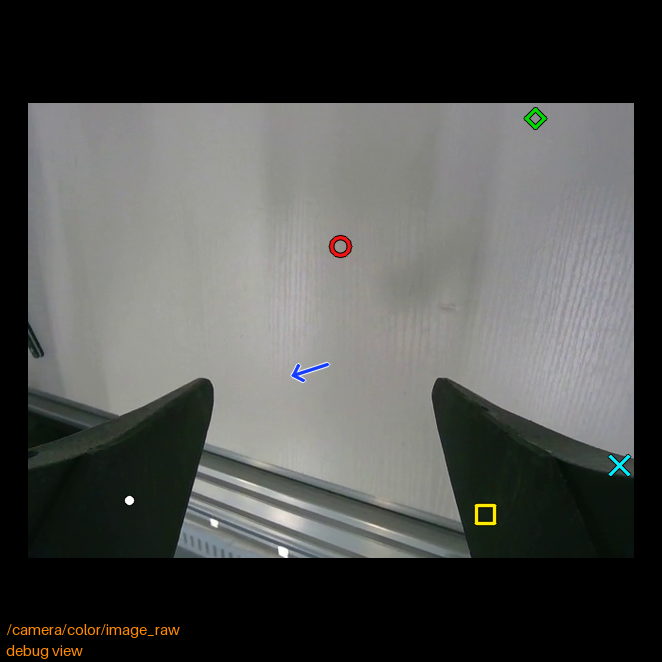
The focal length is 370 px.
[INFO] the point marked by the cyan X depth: 2.7 in
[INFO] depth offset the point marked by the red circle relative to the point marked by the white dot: 7.4 in
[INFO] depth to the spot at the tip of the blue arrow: 12.6 in
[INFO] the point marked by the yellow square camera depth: 4.0 in
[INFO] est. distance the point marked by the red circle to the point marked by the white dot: 8.7 in
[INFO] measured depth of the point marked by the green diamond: 8.2 in
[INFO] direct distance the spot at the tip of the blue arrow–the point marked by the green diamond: 9.6 in
